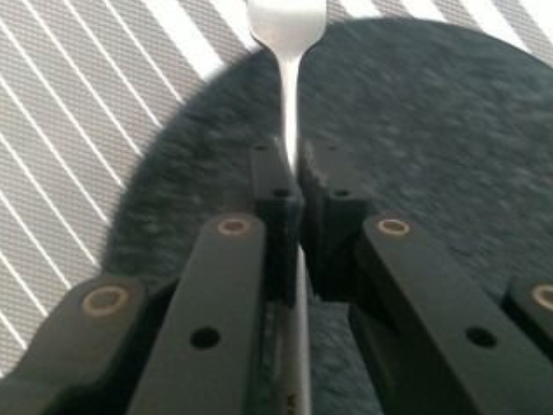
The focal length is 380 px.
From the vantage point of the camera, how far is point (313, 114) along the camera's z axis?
0.13m

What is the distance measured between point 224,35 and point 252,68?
0.04 metres

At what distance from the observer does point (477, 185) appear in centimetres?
14.2

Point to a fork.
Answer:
(292, 95)

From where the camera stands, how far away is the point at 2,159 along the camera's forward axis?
136mm

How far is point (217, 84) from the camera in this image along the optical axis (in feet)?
0.41

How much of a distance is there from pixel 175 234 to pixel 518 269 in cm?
12.8

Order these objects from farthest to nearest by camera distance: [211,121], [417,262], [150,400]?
[211,121], [417,262], [150,400]

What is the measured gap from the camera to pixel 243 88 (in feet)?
0.42

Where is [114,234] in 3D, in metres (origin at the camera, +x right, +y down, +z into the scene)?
(-0.052, 0.009, 0.119)

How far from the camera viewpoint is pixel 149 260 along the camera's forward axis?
0.12m

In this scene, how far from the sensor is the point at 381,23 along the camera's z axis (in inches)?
5.28

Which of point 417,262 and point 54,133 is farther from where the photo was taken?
point 54,133

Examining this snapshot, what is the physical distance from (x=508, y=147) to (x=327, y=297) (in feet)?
0.34

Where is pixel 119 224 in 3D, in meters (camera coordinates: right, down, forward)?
(-0.050, 0.005, 0.119)

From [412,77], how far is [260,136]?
0.196 ft

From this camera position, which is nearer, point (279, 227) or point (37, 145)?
point (279, 227)

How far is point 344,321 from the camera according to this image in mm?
142
